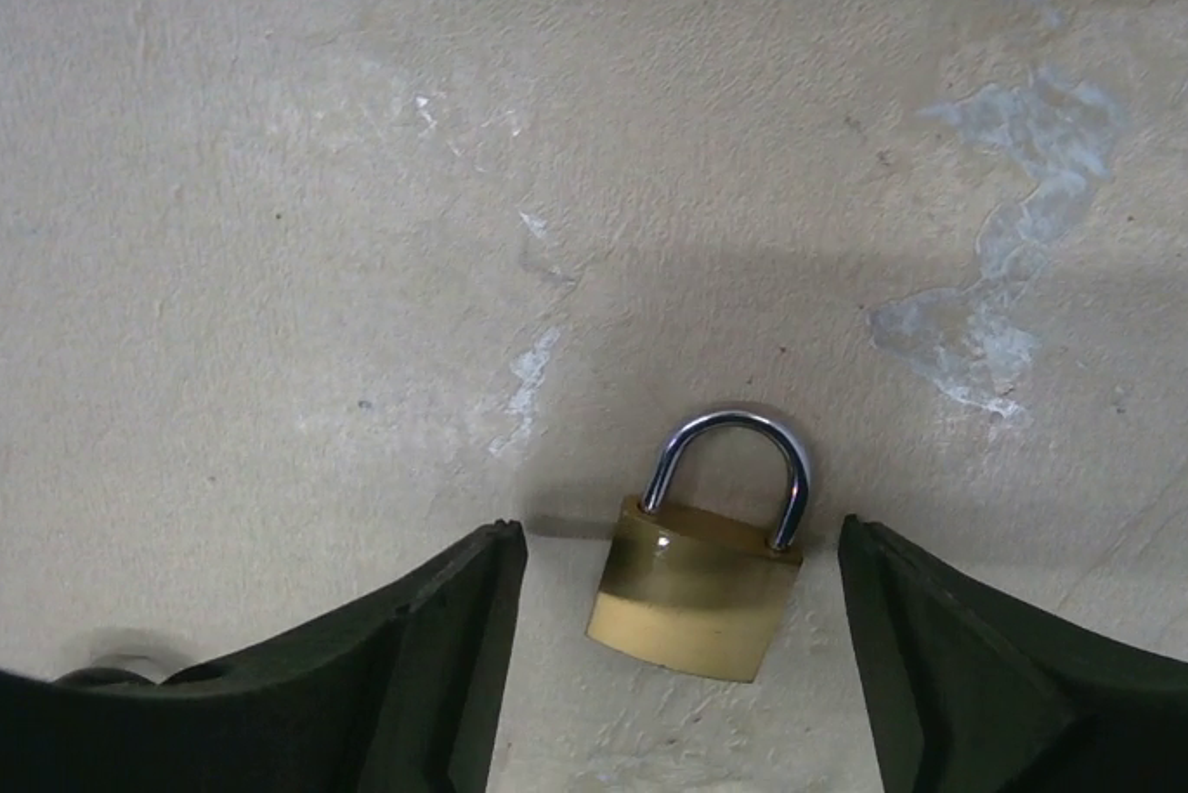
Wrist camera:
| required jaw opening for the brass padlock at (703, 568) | 3.6 cm |
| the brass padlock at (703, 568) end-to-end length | 5.4 cm |
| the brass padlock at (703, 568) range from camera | 14.5 cm |
